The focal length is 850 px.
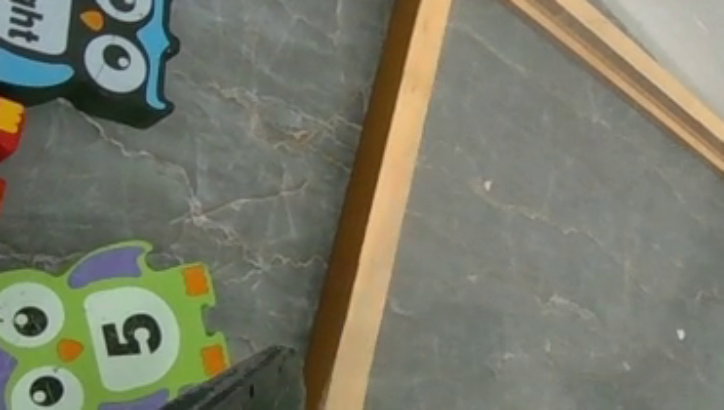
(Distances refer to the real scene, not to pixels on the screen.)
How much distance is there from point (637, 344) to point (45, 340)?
0.287m

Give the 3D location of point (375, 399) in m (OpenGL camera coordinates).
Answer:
(0.006, -0.074, -0.322)

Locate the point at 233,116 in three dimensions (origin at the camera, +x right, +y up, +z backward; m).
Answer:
(-0.043, 0.031, -0.315)

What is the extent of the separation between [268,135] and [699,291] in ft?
0.918

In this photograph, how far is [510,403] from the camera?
14.19 inches

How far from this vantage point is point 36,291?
9.76 inches

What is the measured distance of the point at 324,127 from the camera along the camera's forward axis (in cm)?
33.7

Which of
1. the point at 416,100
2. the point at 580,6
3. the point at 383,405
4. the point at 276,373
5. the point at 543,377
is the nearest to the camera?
the point at 276,373

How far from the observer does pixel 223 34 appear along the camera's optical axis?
321mm

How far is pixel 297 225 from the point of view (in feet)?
1.051

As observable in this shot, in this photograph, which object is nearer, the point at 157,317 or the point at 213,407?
the point at 213,407

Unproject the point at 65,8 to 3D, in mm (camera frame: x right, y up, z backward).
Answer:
(-82, 56, -271)

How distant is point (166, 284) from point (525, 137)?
0.650ft

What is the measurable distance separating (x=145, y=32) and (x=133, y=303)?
0.276 ft

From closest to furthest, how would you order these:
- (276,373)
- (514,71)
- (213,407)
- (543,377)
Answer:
1. (213,407)
2. (276,373)
3. (543,377)
4. (514,71)

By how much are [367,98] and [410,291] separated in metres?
0.080

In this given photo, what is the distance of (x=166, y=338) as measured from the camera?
0.265 metres

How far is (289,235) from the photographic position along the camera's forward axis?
317mm

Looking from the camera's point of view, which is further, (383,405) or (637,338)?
(637,338)

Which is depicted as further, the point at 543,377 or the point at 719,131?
the point at 719,131

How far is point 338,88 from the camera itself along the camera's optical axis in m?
0.344

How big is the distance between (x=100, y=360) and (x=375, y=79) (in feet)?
0.526

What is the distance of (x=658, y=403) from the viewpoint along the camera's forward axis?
0.421 meters
